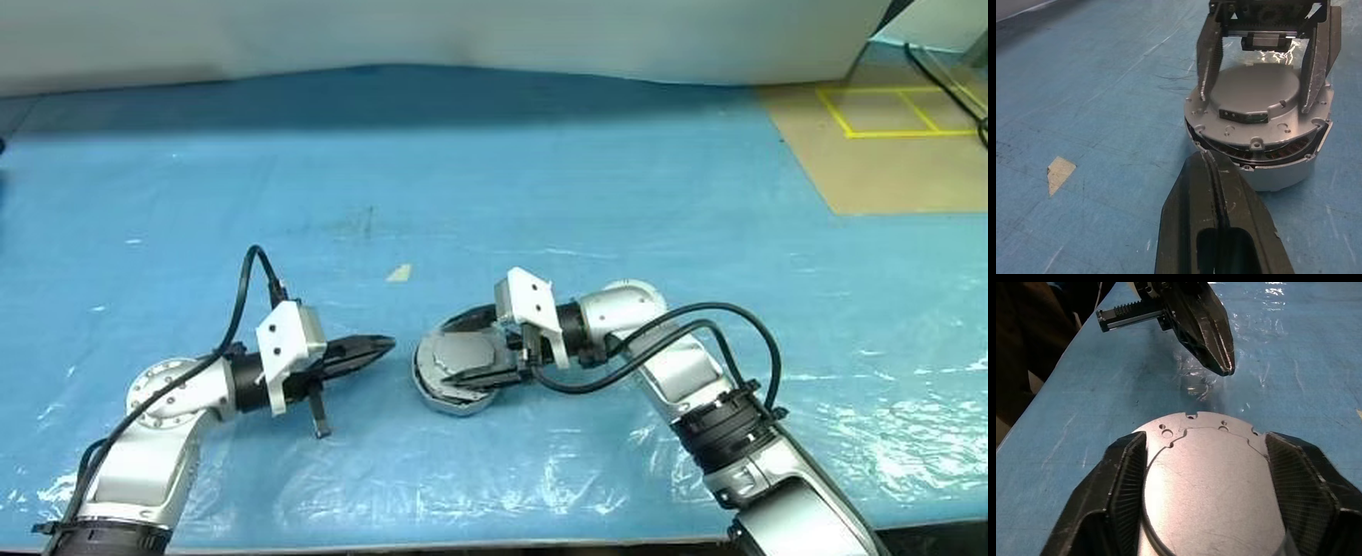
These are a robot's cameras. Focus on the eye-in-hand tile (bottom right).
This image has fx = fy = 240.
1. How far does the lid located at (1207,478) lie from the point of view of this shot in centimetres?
8.6 centimeters.
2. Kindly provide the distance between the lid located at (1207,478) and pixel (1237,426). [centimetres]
3.5 centimeters.
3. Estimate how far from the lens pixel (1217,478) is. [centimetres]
8.6 centimeters.
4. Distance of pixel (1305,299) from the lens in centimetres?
32.8 centimeters.
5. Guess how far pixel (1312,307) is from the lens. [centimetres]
31.2 centimeters.
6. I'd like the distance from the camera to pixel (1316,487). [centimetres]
6.7 centimeters.
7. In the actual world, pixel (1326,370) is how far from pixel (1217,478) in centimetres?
19.1 centimeters.
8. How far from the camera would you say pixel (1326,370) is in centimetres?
22.0 centimeters.
